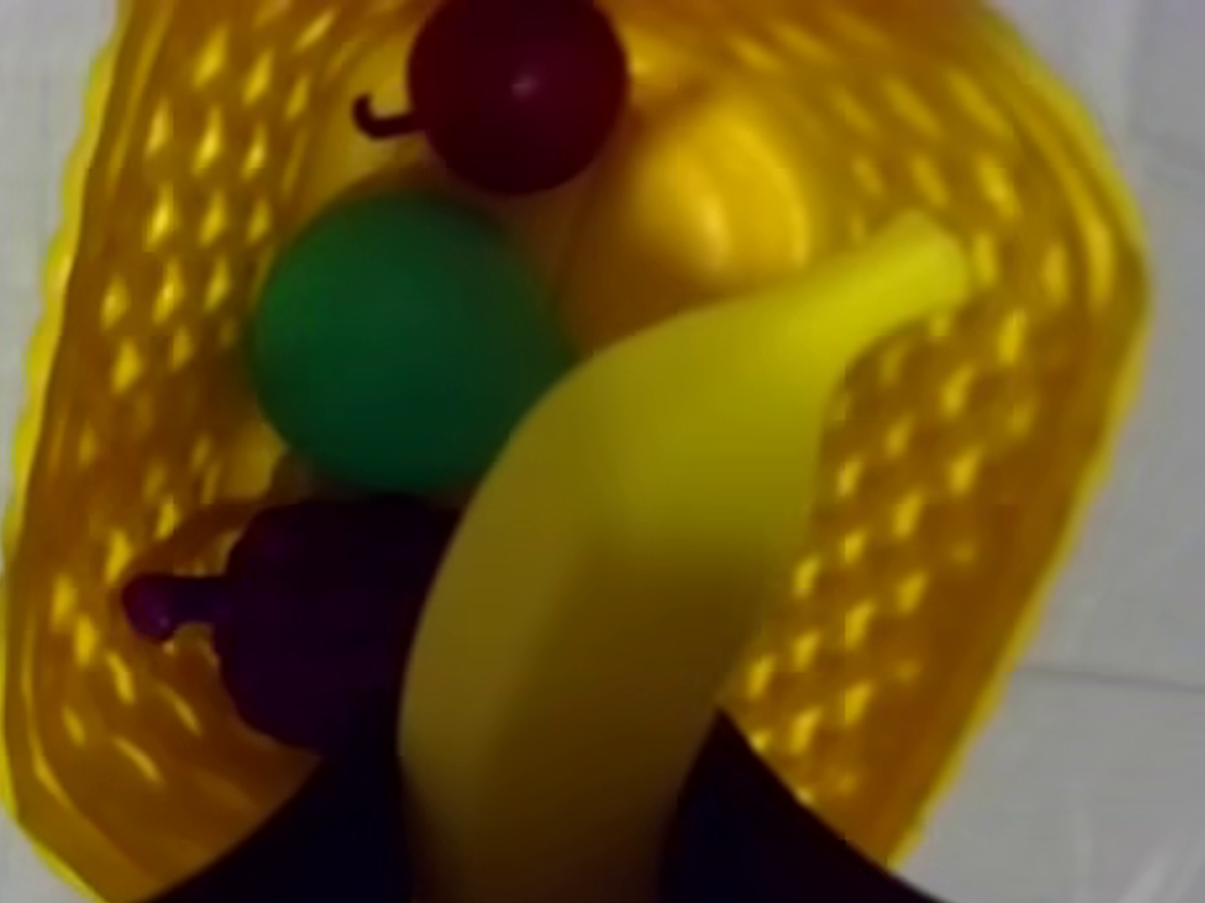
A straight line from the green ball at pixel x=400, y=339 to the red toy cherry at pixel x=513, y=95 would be 2.0 in long.
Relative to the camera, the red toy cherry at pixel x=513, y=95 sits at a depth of 7.2 in.
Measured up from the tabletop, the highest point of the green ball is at 2.3 in.
